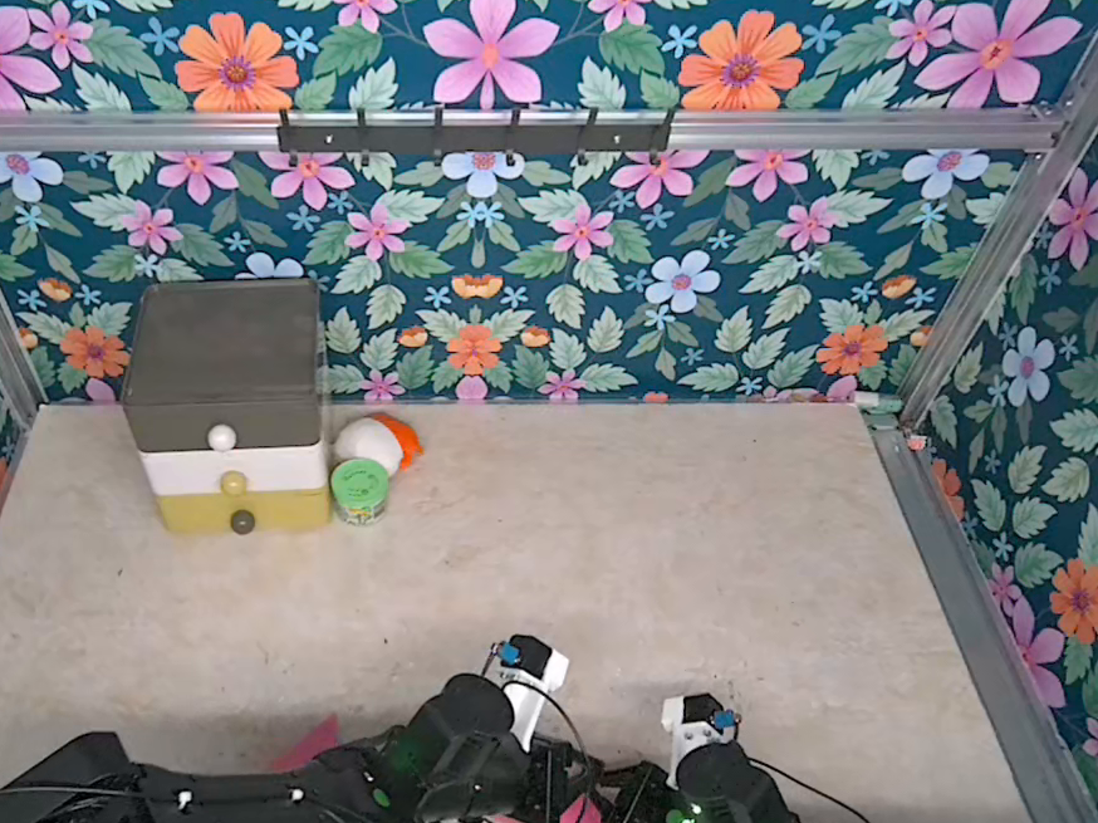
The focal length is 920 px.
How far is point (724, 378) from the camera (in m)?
1.238
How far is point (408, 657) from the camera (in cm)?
99.0
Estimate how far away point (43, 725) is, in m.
0.950
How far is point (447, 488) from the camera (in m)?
1.139
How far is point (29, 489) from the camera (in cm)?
114.7
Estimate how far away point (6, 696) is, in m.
0.971
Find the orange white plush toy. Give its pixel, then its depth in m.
(372, 435), 1.121 m
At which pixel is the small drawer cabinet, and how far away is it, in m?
(225, 416), 0.932 m
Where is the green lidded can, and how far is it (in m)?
(361, 489), 1.070 m
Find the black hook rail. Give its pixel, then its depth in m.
(363, 140), 0.925 m
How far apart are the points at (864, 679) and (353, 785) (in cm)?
61.8
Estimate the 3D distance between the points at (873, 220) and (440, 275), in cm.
50.2
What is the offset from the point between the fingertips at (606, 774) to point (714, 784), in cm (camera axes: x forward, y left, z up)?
-12.6, -5.5, 3.2
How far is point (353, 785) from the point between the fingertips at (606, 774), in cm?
26.8
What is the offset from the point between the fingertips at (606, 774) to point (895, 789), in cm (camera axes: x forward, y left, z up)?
10.5, -30.6, -4.7
